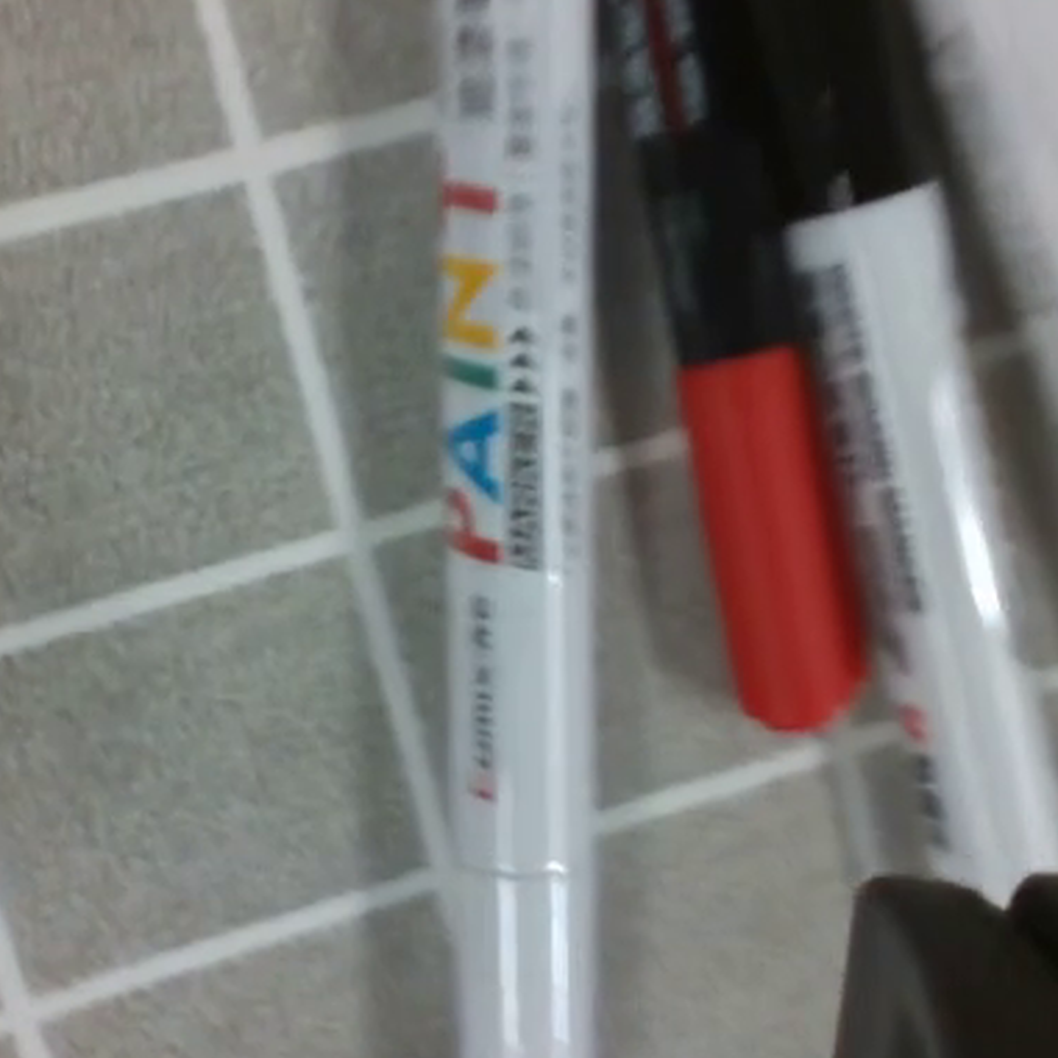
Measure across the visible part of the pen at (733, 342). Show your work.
Real size ≈ 1.2 cm
Opposite edges: (679, 353), (799, 331)
Size in the image = √((799 − 679)² + (353 − 331)²) = 122 px
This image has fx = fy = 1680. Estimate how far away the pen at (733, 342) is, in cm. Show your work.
Distance from the camera = focal length × real size / size in the image = 1680 × 1.2 / 122 = 16.5 cm
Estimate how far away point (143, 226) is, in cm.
16.7
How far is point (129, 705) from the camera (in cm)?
17.4
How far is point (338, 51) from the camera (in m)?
0.17
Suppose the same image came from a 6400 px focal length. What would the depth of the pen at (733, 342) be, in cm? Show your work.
Distance from the camera = focal length × real size / size in the image = 6400 × 1.2 / 122 = 63.0 cm
